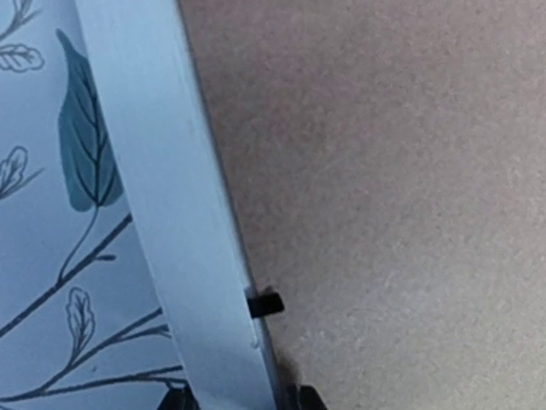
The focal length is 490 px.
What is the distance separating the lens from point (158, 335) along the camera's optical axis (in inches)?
3.92

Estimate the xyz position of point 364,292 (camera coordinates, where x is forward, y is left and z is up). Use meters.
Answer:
(0.103, -0.020, -0.019)

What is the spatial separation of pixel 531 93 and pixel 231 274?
80mm

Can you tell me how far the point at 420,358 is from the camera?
0.109 metres

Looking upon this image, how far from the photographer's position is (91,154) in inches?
3.50

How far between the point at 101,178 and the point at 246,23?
0.041m

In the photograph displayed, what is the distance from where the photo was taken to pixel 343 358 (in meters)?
0.105

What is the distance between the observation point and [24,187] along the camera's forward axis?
3.41 inches

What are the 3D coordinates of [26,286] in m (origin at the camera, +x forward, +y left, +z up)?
(0.090, 0.050, -0.018)

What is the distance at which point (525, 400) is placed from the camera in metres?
0.123

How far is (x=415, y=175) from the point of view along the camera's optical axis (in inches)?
3.92

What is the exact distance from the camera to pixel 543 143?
105mm

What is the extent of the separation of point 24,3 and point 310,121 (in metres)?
0.061

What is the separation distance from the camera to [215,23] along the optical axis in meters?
0.086

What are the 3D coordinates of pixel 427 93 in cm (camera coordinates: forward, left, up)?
(9.7, -3.3, 2.3)

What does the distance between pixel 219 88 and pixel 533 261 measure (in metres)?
0.088

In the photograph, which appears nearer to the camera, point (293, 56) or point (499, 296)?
point (293, 56)

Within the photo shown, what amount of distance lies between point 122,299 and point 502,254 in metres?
0.088

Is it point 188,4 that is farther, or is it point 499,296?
point 499,296

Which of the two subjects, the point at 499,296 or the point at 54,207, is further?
the point at 499,296

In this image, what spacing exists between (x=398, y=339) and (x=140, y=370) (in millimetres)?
58
